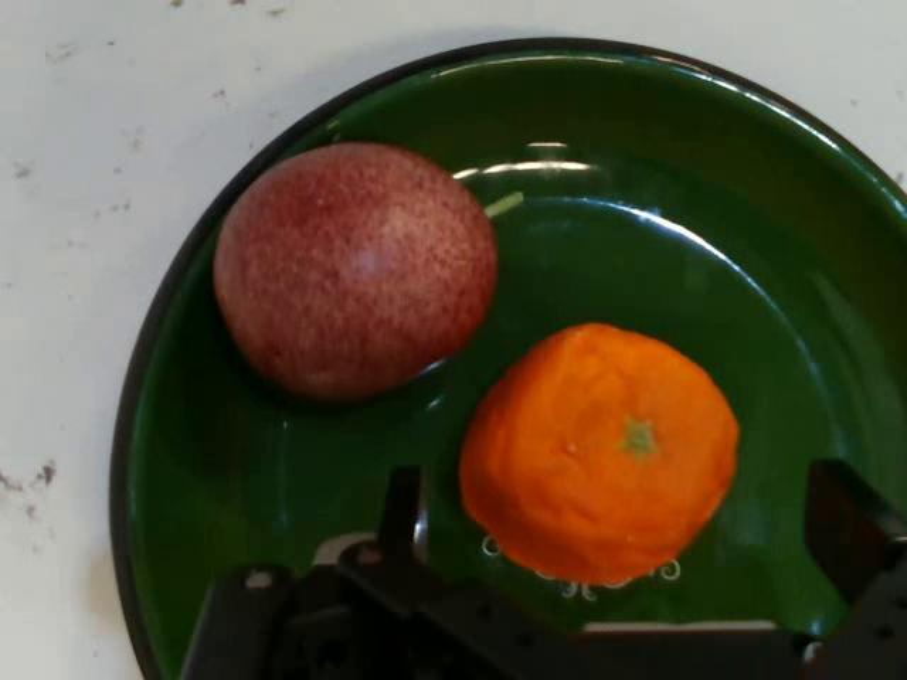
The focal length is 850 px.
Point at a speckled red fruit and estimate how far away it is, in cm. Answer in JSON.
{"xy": [357, 254], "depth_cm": 18.6}
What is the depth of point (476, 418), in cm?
21.9
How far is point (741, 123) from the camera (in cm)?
24.4
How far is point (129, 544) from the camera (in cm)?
19.5
